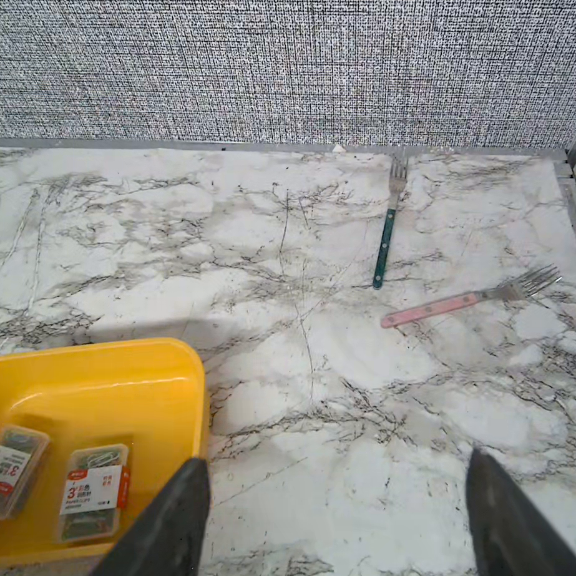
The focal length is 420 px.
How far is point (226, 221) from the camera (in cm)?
59.4
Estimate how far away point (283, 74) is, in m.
0.62
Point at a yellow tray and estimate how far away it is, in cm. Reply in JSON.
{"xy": [118, 392], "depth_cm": 45.2}
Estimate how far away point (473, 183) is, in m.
0.62
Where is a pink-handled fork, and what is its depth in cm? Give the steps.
Location: (535, 280)
Edge pixels: (388, 328), (559, 274)
Span in the image = sqrt((559 - 388)**2 + (328 - 274)**2) = 179 px
Real span ~ 22.8 cm
Depth = focal length * real span / span in the image = 420 * 22.8 / 179 = 53.5 cm
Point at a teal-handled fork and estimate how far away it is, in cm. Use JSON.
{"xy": [397, 179], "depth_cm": 62.8}
